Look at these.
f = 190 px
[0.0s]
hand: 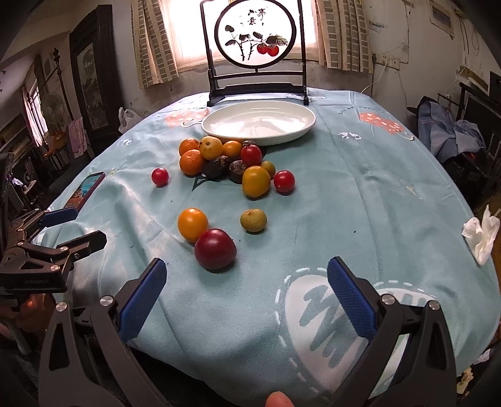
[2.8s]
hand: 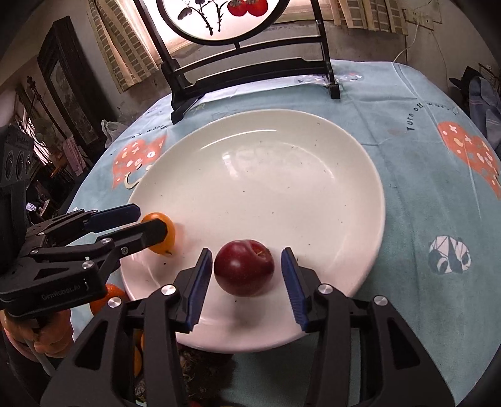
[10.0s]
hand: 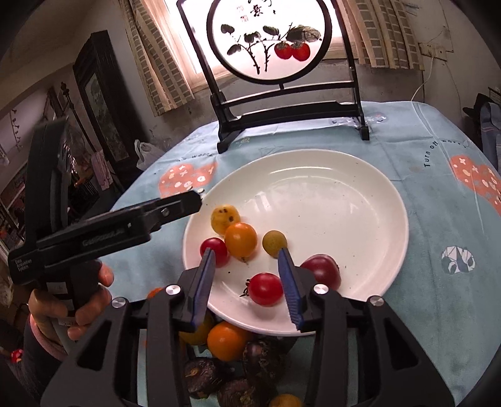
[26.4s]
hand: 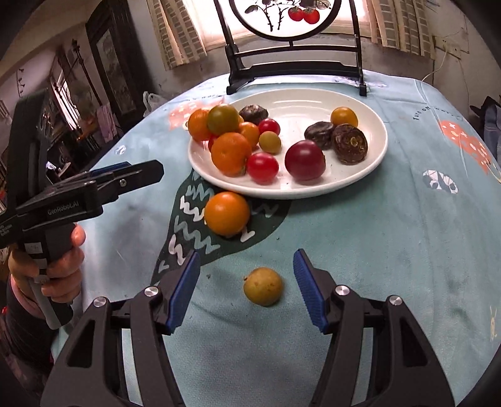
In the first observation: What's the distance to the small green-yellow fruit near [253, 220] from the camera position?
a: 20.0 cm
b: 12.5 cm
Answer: a
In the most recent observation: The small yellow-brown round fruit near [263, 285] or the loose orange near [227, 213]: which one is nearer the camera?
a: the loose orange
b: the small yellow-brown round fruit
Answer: b
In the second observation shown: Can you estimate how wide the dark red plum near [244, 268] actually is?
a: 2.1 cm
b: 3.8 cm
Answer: b
